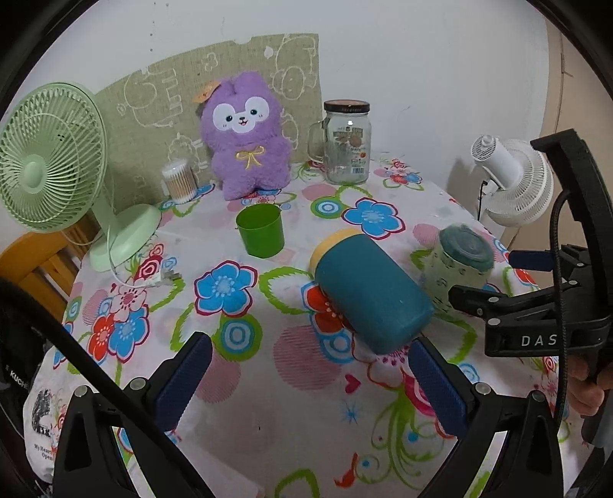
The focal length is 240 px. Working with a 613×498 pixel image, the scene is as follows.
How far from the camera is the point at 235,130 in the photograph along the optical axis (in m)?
0.30

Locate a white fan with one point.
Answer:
[513, 180]

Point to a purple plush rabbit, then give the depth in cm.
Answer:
(245,149), 32.0 cm

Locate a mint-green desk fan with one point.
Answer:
(50,161)

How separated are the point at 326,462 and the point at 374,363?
93 mm

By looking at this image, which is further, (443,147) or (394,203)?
(443,147)

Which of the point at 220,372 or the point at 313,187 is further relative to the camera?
the point at 313,187

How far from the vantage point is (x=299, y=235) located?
0.981 feet

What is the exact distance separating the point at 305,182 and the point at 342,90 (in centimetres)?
22.3

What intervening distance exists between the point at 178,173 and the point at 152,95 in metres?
0.17

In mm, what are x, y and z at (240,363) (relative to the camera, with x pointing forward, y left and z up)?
(190, 60, -86)

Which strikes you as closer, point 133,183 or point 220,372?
point 220,372

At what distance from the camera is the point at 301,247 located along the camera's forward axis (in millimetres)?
283

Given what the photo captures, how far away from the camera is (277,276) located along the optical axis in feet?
0.83

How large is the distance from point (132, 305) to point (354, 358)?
0.886ft

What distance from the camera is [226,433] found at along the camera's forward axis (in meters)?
0.15

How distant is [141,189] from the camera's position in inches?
14.92

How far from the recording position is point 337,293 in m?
0.19

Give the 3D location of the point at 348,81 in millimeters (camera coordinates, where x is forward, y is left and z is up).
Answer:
(365, -82, 376)

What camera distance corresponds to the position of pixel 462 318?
0.20 m

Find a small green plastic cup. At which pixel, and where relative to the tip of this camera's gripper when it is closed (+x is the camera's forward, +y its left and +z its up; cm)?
(261, 230), offset (11.6, 5.0, 7.4)

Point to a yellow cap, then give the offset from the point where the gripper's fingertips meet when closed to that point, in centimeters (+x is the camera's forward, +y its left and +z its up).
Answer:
(329, 243), offset (7.7, -1.9, 5.6)
